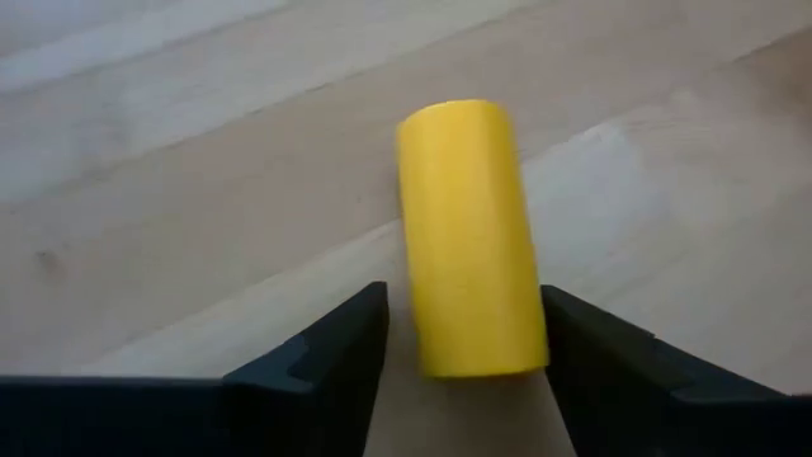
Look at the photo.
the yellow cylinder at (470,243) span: 0.06 m
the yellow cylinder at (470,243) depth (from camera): 0.08 m
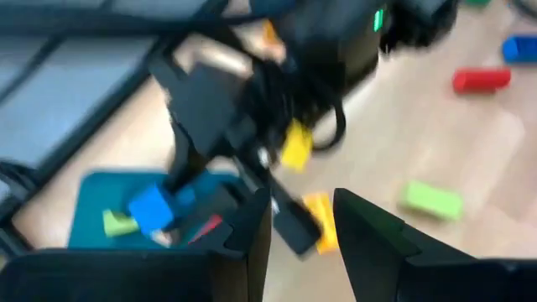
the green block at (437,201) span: 0.07 m
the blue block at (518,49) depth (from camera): 0.38 m
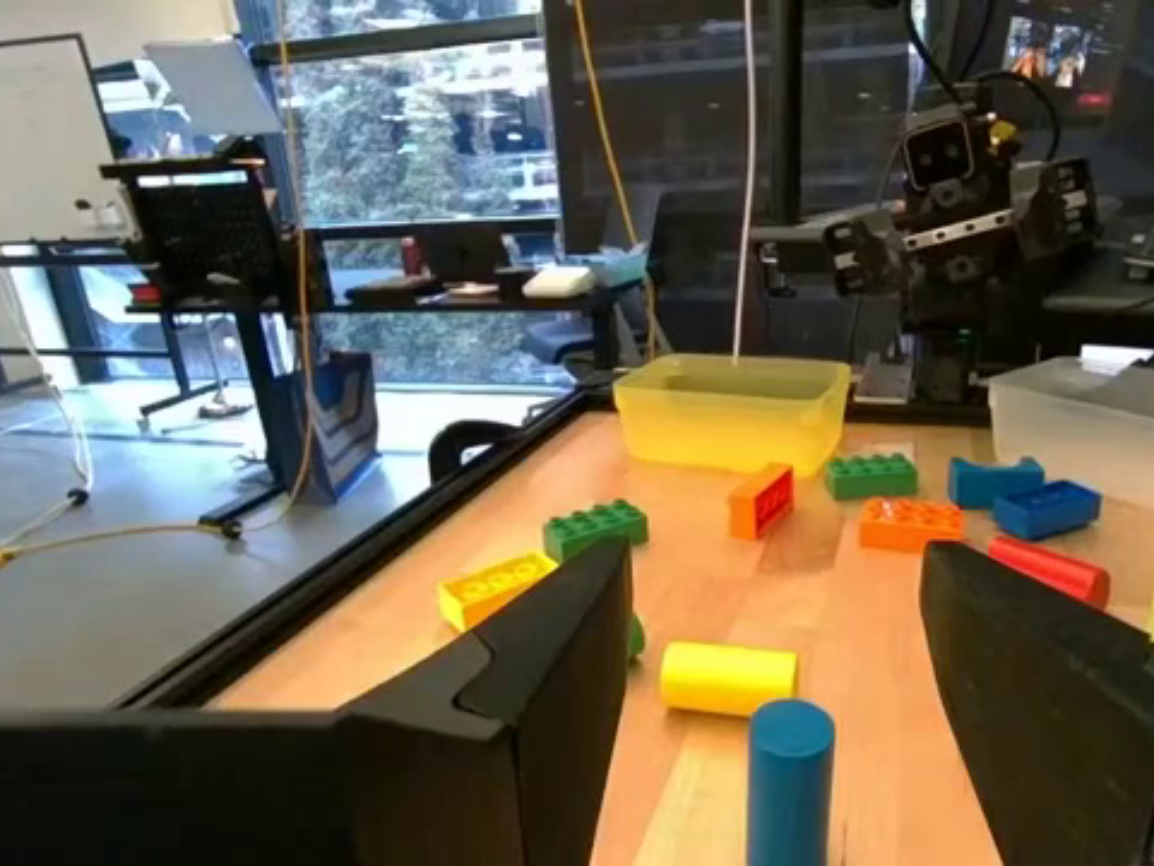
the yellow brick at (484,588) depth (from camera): 0.44 m
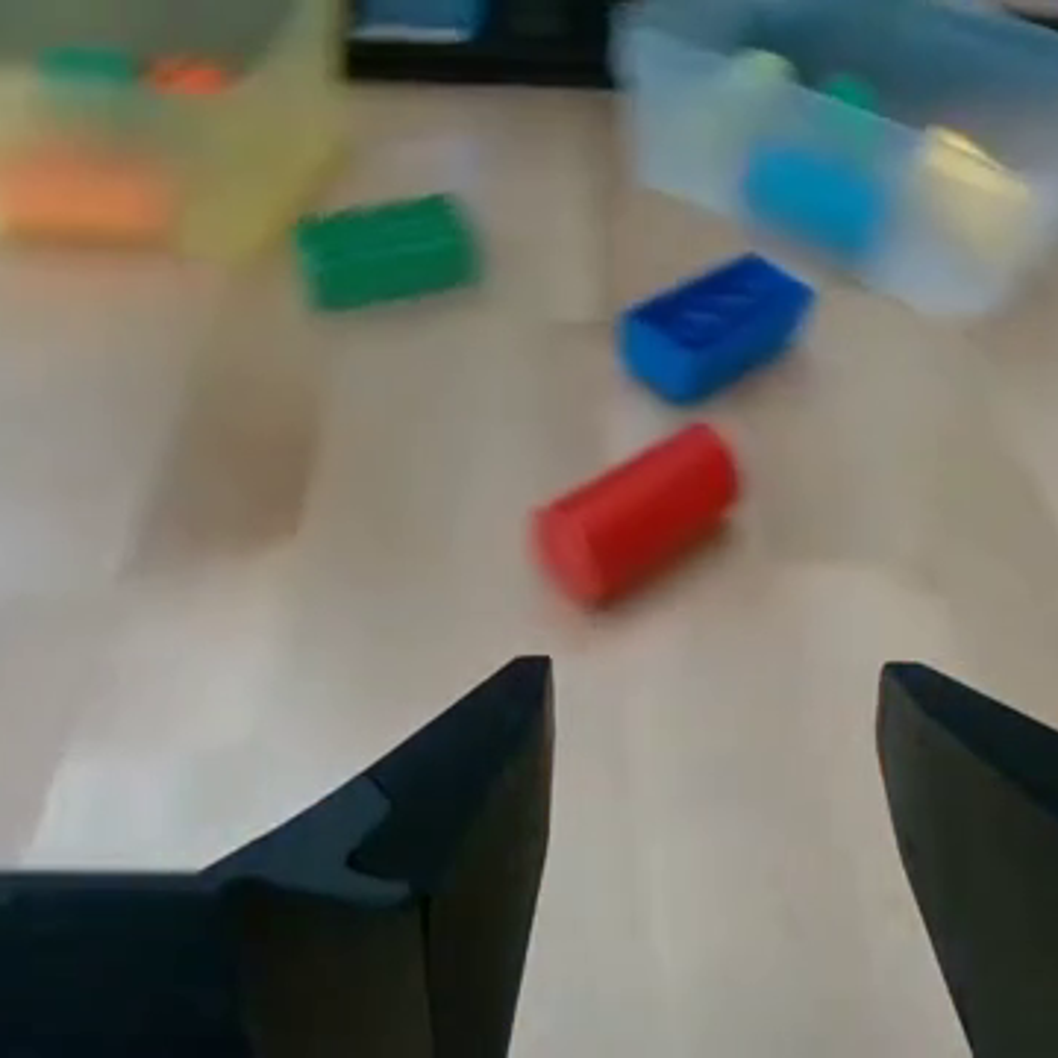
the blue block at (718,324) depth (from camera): 0.32 m
